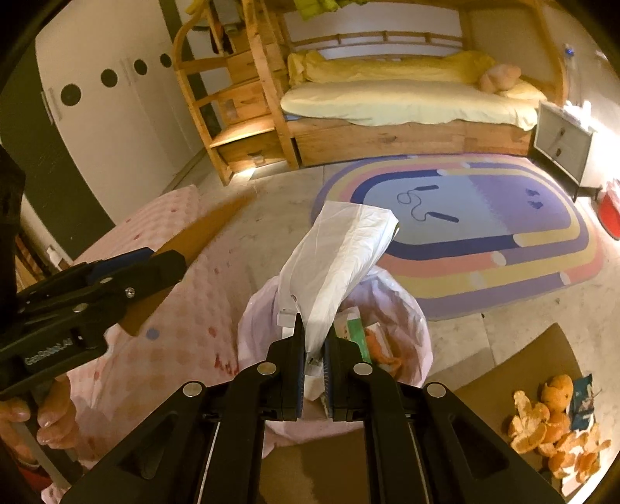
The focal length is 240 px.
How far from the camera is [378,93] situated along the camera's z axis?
92.5 centimetres

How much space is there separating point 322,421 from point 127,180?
1693 millimetres

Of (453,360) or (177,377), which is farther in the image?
(453,360)

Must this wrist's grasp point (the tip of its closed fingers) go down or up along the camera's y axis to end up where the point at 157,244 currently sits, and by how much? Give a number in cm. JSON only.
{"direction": "up", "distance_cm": 6.6}

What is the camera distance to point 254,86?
1.156 m

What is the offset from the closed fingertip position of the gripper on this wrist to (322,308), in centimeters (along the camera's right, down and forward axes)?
(0.3, -1.7, -2.3)

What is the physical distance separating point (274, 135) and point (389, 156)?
650mm

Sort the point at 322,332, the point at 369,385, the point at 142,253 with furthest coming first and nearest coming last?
1. the point at 142,253
2. the point at 322,332
3. the point at 369,385

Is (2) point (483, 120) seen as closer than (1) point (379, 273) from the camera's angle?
No

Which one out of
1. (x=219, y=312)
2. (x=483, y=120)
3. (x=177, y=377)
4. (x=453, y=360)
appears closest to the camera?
(x=177, y=377)

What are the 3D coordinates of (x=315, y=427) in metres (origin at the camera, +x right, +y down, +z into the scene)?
(0.002, 0.187, 0.228)

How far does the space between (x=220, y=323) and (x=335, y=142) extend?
1.087 meters

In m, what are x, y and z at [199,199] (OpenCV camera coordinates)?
(-0.256, -0.145, 0.482)

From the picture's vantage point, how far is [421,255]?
2.275 feet

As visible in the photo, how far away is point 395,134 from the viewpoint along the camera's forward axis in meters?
1.030

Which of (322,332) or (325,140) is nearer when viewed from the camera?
(322,332)

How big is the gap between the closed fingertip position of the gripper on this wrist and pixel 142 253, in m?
0.133

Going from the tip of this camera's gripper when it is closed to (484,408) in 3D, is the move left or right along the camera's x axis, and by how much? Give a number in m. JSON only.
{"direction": "right", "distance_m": 0.187}

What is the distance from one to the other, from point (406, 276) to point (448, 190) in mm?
507

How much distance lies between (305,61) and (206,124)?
1.229m

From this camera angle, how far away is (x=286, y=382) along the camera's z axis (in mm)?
72

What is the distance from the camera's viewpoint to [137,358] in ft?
0.574

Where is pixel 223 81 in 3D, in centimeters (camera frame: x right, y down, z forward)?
(-96.6, -195.6, 187.6)

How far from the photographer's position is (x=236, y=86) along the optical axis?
116.0cm

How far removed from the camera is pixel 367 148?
3.653ft

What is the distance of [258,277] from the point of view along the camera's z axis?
2.574 ft

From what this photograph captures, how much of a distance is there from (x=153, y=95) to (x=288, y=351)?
2187 millimetres
